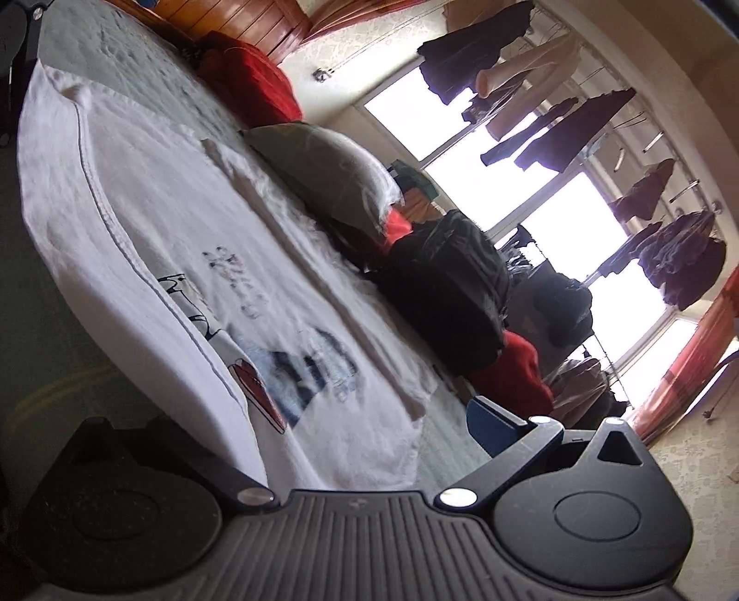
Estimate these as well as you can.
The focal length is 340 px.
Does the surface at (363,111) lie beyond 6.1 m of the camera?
No
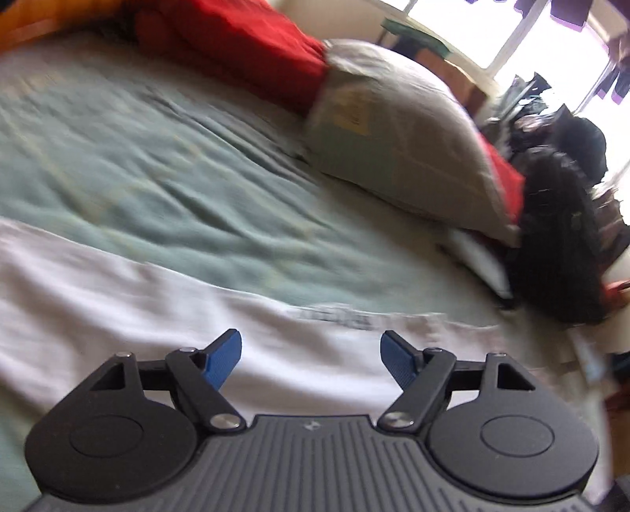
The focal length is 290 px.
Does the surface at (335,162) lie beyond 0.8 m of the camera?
No
